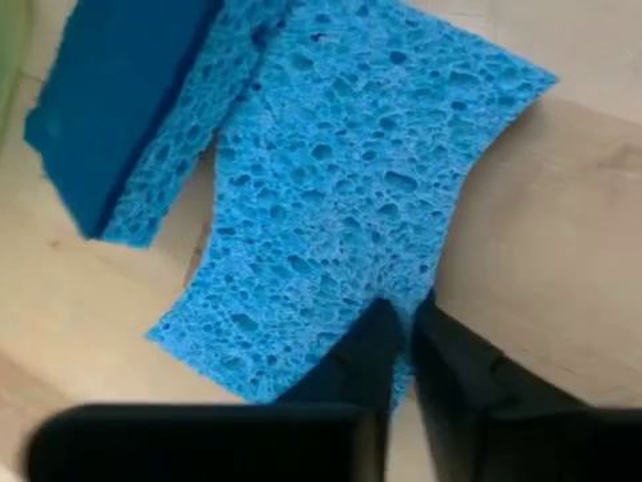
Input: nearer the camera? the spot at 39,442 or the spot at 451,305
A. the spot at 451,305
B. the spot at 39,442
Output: B
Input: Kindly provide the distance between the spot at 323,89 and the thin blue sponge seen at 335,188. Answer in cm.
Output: 2.3 centimeters
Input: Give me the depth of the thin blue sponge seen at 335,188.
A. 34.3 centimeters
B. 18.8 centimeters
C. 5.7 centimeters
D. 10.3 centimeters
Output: D
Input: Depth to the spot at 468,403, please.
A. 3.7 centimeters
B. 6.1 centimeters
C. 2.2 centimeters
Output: B
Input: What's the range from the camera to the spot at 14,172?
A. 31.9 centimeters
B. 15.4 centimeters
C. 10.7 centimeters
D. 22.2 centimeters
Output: B
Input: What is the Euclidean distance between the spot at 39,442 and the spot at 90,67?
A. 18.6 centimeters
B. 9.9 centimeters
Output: B
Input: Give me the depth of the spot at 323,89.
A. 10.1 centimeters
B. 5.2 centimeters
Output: A
